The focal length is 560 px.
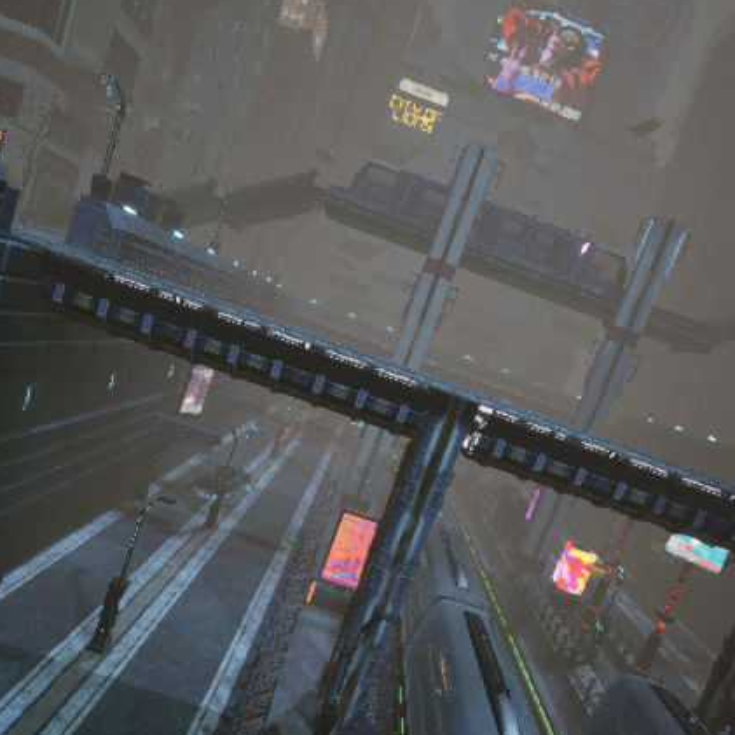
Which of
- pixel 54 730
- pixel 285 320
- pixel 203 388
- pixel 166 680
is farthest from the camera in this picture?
pixel 285 320

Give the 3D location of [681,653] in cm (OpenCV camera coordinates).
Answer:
(2080, 1897, 3474)

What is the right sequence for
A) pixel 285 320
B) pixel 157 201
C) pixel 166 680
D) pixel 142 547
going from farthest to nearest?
pixel 285 320
pixel 157 201
pixel 142 547
pixel 166 680

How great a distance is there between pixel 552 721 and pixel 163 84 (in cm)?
6628

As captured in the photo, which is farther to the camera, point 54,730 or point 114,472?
point 114,472

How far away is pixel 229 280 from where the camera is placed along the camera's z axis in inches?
1457

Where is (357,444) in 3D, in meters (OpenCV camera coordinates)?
(-1.08, 9.35, 65.54)

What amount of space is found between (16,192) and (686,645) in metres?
44.8

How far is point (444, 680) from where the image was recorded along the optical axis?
1518 centimetres

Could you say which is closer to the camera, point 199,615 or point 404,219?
point 199,615

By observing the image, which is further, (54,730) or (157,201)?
(157,201)

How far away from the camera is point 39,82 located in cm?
4321

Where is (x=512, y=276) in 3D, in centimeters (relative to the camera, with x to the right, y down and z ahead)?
(1069, -644, 4112)

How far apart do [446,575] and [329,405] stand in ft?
42.8

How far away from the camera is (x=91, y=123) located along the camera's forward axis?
50.7 metres

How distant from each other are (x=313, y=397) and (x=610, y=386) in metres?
29.8

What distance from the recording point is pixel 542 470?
56.1 ft

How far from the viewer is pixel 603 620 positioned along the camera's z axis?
29659 millimetres

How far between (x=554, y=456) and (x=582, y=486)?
1242 mm

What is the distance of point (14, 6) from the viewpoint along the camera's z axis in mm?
42446

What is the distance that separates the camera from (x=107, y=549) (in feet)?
80.7

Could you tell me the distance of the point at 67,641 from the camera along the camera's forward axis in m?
18.1

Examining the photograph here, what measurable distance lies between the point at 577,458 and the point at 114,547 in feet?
66.6
